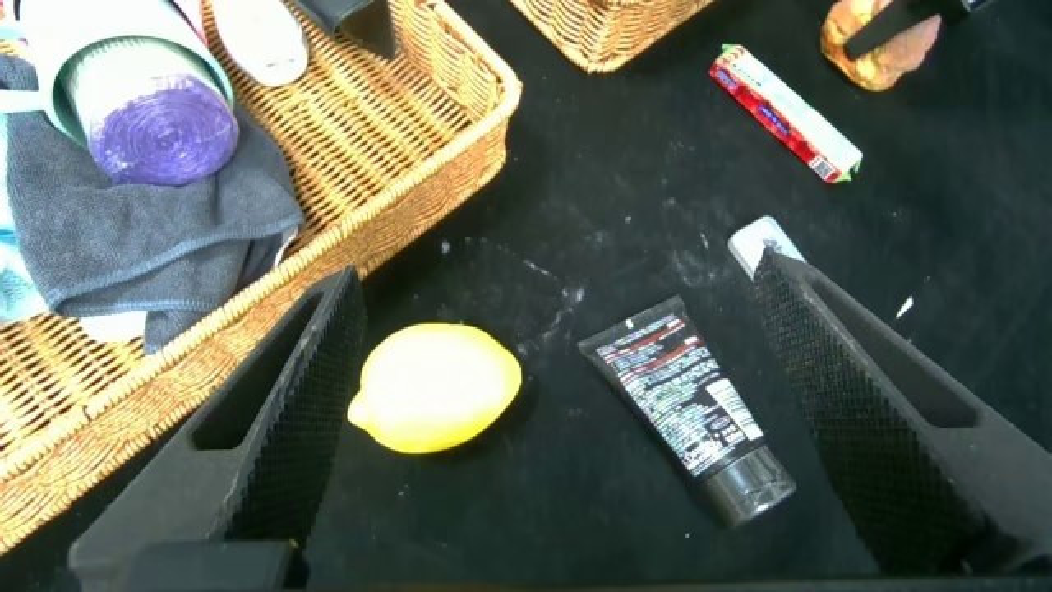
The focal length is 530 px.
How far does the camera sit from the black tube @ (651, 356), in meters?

0.318m.

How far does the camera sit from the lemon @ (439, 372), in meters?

0.260m.

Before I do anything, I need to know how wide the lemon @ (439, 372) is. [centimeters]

6.6cm.

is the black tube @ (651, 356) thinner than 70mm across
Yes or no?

Yes.

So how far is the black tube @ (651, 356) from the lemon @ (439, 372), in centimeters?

13.2cm.

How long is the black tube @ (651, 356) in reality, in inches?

5.1in.

